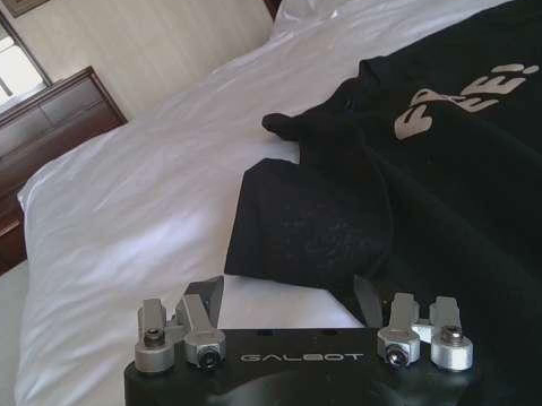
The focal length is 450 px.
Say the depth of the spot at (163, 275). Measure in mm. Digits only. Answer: 406
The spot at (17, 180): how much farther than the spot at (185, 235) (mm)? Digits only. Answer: 2207
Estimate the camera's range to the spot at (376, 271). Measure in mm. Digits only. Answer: 264
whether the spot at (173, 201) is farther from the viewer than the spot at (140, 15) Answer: no
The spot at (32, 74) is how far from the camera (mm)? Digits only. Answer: 2955
